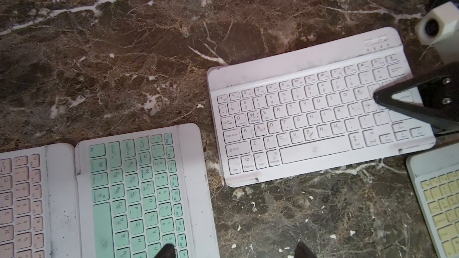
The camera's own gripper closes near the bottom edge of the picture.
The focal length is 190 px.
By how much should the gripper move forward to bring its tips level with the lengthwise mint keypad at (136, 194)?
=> Roughly 4.5 in.
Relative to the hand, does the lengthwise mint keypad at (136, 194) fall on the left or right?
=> Left.
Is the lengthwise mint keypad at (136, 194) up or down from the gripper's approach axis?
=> Down.
